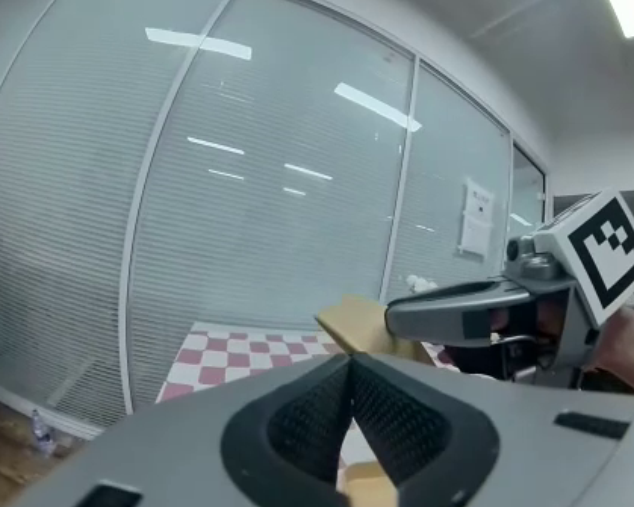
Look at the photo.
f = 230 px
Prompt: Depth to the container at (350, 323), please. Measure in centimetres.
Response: That's 19.7 cm.

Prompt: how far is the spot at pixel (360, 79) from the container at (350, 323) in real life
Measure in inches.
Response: 46.8 in or so.

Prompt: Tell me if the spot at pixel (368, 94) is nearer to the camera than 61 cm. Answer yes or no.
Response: no

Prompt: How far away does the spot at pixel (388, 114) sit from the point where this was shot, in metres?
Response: It's roughly 0.988 m from the lens.

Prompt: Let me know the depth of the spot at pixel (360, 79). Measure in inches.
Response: Around 36.6 in.

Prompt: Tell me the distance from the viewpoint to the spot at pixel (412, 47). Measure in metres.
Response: 0.974 m, roughly.

